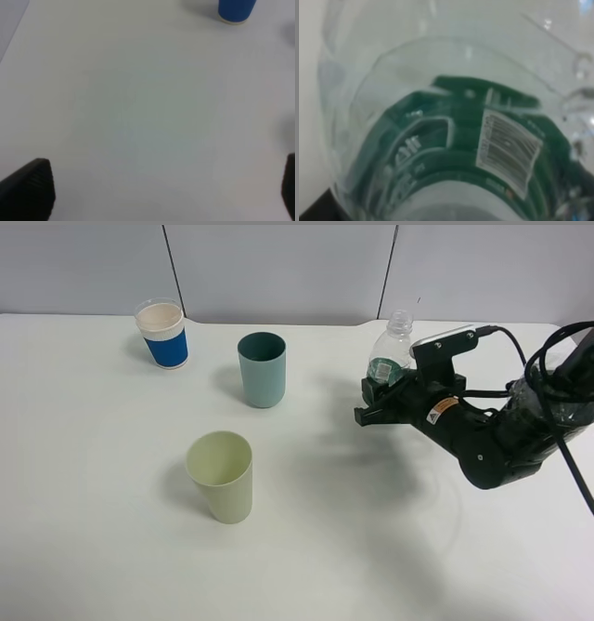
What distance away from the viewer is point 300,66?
229 mm

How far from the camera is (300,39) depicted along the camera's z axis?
9.71 inches

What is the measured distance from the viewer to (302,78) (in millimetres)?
223

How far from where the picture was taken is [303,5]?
27.4cm

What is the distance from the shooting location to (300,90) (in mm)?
216

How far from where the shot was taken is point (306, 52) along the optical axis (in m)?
0.239
